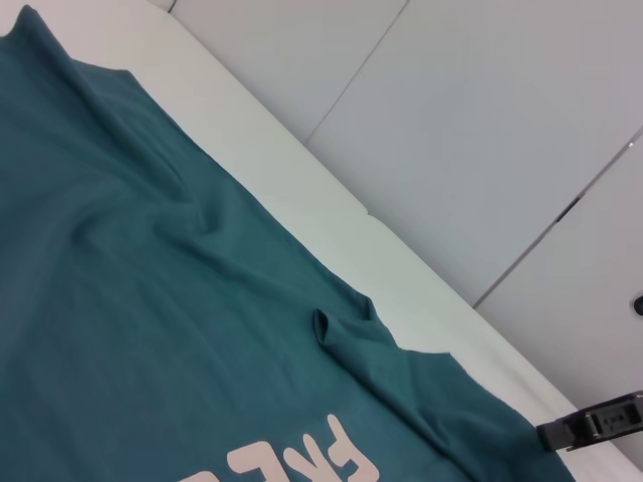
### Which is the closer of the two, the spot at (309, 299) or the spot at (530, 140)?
Looks like the spot at (309, 299).

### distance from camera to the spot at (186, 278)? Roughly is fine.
Around 0.41 m.

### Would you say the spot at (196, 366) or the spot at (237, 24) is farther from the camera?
The spot at (237, 24) is farther.

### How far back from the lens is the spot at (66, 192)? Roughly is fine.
Roughly 0.38 m from the viewpoint.

